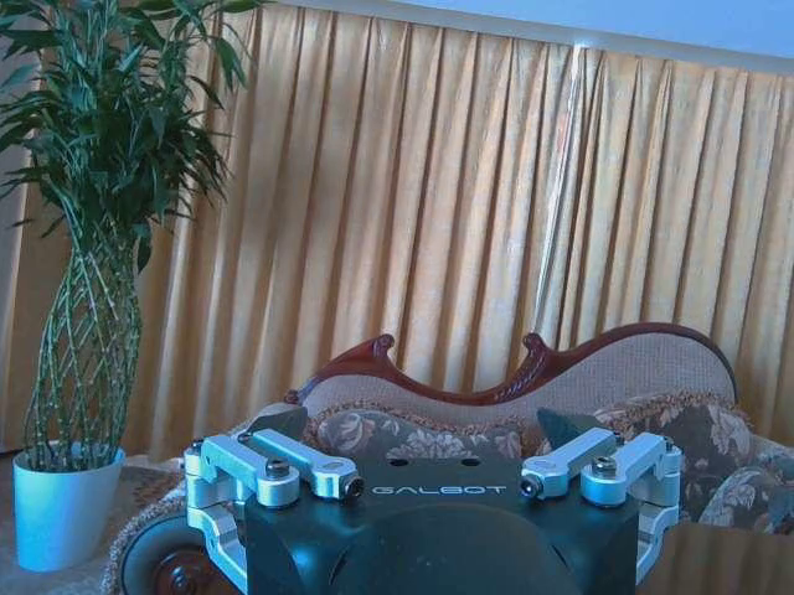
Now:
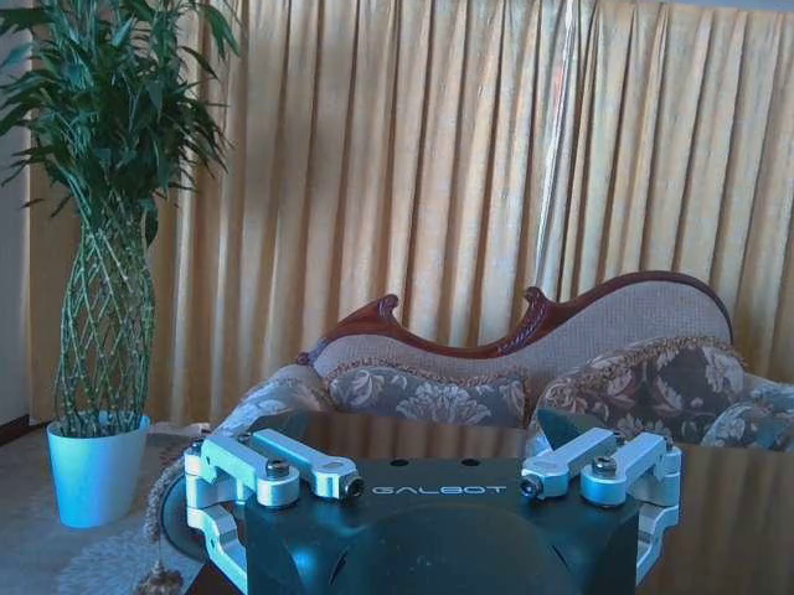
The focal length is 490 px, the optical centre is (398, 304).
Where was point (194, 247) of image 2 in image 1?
[187, 274]
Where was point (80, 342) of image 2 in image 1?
[58, 369]
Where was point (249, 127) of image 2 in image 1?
[253, 157]
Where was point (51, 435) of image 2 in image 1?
[17, 468]
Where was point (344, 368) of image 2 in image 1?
[333, 410]
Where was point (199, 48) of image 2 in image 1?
[207, 79]
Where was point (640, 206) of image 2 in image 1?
[642, 256]
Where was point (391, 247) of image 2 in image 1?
[389, 285]
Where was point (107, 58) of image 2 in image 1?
[112, 83]
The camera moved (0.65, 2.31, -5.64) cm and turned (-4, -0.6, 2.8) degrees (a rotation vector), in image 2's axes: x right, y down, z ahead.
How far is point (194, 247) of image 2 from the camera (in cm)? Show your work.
In image 1: (187, 274)
Lens distortion: small
With the camera's turn undone = (187, 274) rotated by (4, 0.6, -2.8) degrees = (190, 250)
Disparity in x = 190 − 194 = -4 px, too small to triangulate
Estimated depth ≈ 240.8 cm
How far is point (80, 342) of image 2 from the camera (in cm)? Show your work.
In image 1: (58, 369)
Lens distortion: small
With the camera's turn undone = (58, 369) rotated by (4, 0.6, -2.8) degrees = (71, 350)
Disparity in x = 71 − 80 = -9 px, too small to triangulate
Estimated depth ≈ 174.1 cm
